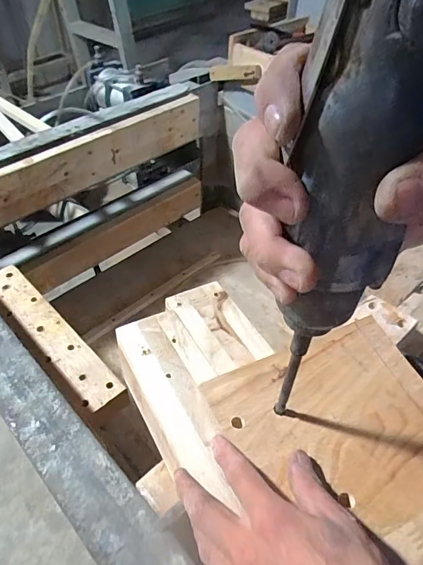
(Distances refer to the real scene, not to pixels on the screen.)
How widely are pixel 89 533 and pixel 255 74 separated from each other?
1.09 metres

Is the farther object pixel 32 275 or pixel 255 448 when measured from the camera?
pixel 32 275

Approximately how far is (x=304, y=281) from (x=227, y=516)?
166 millimetres

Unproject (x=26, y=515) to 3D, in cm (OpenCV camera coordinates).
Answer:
(-51.8, 64.9, 104.8)

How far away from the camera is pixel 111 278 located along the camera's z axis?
1206 millimetres

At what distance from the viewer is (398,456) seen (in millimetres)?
290

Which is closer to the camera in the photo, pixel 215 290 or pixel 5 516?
pixel 215 290

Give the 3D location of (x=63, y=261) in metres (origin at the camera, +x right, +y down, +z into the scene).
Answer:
(-0.368, -0.051, 0.982)

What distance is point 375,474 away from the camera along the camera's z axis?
0.28 m

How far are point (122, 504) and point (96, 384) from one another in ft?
0.60

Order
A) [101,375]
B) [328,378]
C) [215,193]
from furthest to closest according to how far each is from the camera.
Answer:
1. [215,193]
2. [101,375]
3. [328,378]

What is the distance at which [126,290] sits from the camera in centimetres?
119.4

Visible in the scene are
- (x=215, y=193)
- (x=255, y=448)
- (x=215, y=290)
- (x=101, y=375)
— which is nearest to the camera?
(x=255, y=448)

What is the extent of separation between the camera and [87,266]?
1.05 m

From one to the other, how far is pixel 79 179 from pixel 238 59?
543 mm

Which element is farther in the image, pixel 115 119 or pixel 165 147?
pixel 165 147

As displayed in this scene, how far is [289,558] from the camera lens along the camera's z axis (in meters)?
0.20

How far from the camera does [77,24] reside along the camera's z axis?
2.43 meters

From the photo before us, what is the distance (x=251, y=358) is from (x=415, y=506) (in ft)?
0.52

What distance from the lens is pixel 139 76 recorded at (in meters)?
1.05

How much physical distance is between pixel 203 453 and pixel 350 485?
104mm

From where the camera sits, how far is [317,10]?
141.7 cm

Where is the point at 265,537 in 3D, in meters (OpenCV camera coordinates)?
(0.029, 0.139, 0.215)
